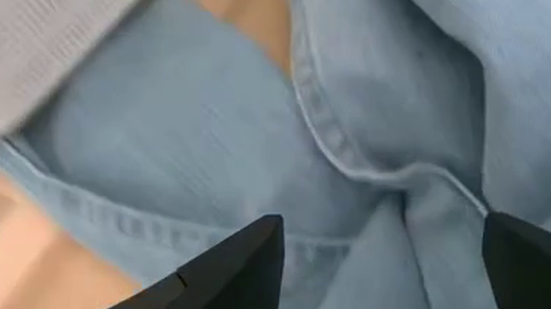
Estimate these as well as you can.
**Question:** Looking at this photo, what's the depth of the spot at pixel column 33, row 5? Reply in plain English.
**Answer:** The spot at pixel column 33, row 5 is at a depth of 0.206 m.

**Question:** Let me check the distance from the spot at pixel column 133, row 247 to the spot at pixel column 356, row 207. Reply in plain English.
**Answer:** The estimated distance from the spot at pixel column 356, row 207 to the spot at pixel column 133, row 247 is 0.101 m.

**Question:** If I'm looking through this camera, how far away is the spot at pixel column 145, row 215? Reply in plain English.
**Answer:** The scene depth at the spot at pixel column 145, row 215 is 0.220 m.

**Question:** Work out how far the spot at pixel column 15, row 288 is from the camera's viewpoint. Reply in plain English.
**Answer:** The depth of the spot at pixel column 15, row 288 is 0.220 m.

**Question:** What distance is the spot at pixel column 145, row 188 from the camera at? Reply in plain English.
**Answer:** The z-distance from the camera to the spot at pixel column 145, row 188 is 0.229 m.

